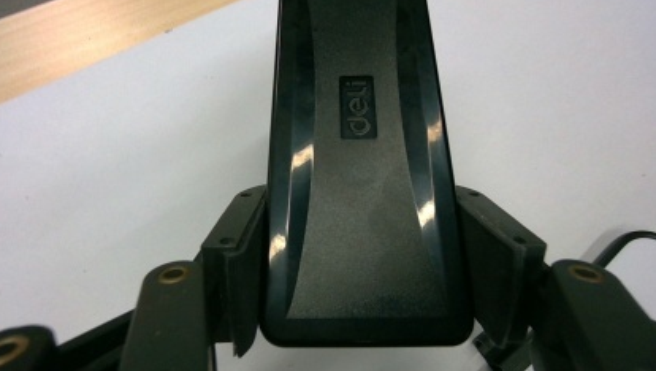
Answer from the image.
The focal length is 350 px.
the black stand seen at (360, 192) depth from viewpoint: 3.2 inches
the spot at pixel (138, 227) camera distance: 6.1 inches
extra camera distance the spot at pixel (335, 121) compared to the spot at pixel (171, 270): 0.9 inches
